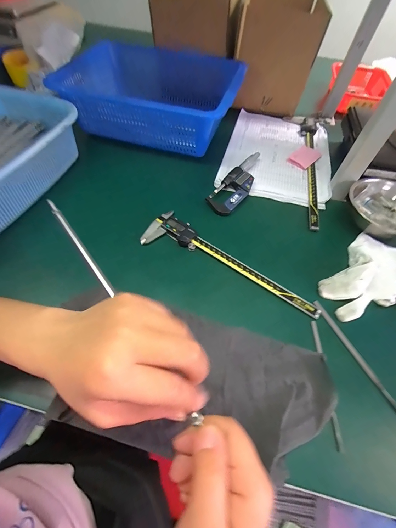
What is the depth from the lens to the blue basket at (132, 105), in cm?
53.9
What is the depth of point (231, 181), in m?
0.452
